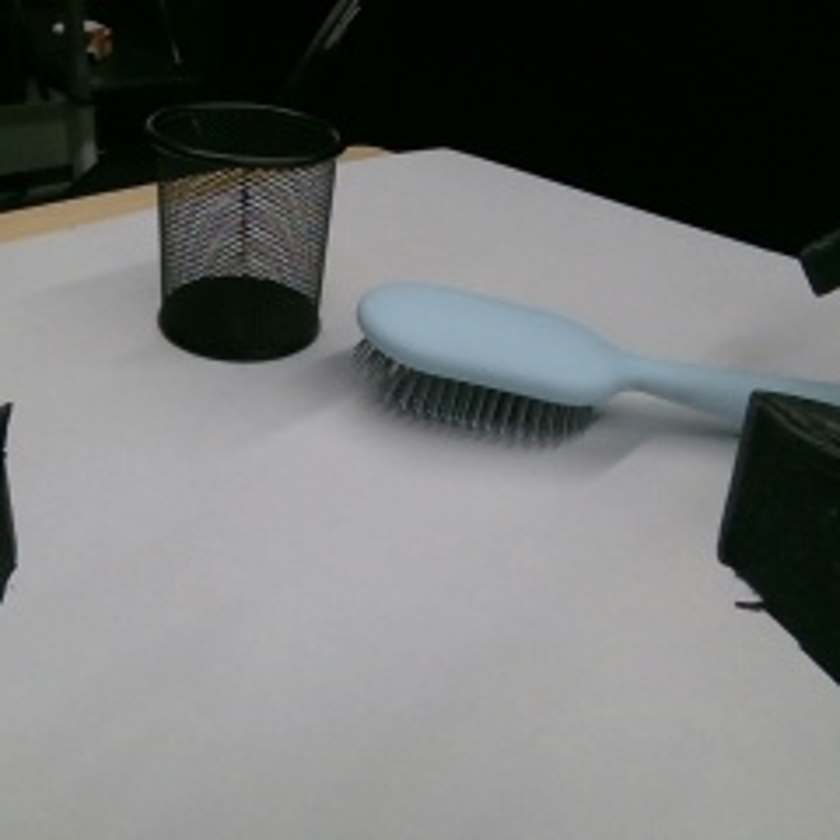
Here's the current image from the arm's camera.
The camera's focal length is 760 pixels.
The cup is approximately 7.6cm in width.
The longest side of the cup is approximately 12.5cm.
Taking depth into account, the brush seen at (484,351) and the cup seen at (246,225) are 11.4cm apart.
The cup appears at a camera distance of 32.5cm.
